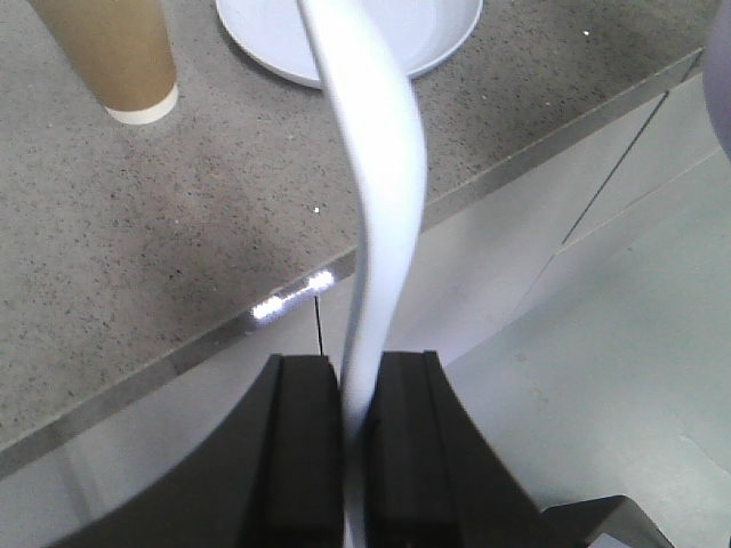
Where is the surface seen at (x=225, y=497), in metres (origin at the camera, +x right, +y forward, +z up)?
(-0.015, 0.069, -0.030)

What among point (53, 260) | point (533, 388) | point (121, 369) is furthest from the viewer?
point (533, 388)

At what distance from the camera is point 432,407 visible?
0.311ft

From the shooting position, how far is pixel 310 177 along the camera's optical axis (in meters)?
0.43

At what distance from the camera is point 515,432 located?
3.791ft

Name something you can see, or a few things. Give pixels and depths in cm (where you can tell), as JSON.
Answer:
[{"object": "worktop", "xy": [173, 252], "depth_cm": 39.5}, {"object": "plate", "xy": [411, 34], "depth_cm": 49.0}, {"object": "cup", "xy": [112, 51], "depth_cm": 37.9}, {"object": "cabinet fronts", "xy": [491, 275]}, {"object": "spoon", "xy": [371, 171], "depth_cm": 9.6}]

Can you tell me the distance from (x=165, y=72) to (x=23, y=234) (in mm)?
155

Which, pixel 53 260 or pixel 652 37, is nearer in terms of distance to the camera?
pixel 53 260

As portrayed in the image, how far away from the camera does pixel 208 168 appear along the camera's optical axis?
42.9cm

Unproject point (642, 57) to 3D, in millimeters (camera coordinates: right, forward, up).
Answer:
(250, 490, 167)

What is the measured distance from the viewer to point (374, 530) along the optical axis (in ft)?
0.24

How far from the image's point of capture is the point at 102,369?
35.6cm

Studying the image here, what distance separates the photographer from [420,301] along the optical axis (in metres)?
0.65

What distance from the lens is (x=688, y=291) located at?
1318mm

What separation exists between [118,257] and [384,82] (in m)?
0.34

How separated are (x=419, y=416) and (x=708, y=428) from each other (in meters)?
1.33

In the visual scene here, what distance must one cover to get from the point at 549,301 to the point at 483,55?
3.036ft

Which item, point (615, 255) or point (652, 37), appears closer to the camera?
point (652, 37)
